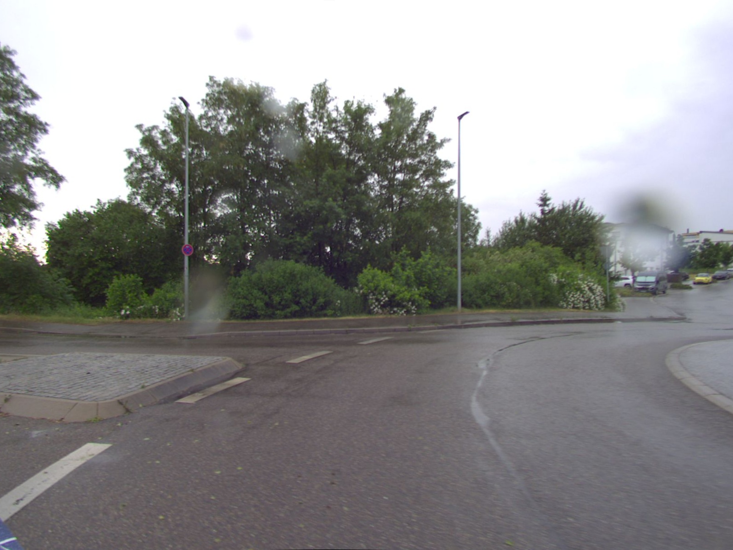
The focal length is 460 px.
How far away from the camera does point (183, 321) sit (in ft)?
53.2

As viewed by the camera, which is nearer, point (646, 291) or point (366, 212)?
point (366, 212)

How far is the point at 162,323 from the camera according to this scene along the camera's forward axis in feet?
51.6

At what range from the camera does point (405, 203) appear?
948 inches

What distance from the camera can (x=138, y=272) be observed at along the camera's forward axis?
71.5ft

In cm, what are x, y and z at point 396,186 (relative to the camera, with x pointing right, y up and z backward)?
(153, 446, -2398)

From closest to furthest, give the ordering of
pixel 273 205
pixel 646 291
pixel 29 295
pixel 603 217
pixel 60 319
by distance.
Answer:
pixel 60 319 < pixel 29 295 < pixel 273 205 < pixel 603 217 < pixel 646 291

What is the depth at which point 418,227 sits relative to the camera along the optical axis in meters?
26.0

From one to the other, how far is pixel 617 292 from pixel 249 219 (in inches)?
734

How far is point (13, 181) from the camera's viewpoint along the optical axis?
717 inches

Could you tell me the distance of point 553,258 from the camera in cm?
3059

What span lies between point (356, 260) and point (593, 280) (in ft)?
39.0

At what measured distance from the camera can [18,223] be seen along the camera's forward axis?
19.0 meters

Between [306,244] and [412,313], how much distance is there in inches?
215

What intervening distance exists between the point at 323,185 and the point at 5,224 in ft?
43.9

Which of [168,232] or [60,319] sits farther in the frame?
[168,232]

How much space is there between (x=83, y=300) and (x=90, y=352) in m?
14.9

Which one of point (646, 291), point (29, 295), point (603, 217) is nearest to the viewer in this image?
point (29, 295)

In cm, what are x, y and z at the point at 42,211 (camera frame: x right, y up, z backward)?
(-1651, 312, -2211)

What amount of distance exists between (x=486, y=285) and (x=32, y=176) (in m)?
22.0

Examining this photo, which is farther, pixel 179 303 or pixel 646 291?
pixel 646 291

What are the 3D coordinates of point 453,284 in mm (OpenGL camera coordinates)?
(3708, -401, -20007)

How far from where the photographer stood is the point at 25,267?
16338 mm
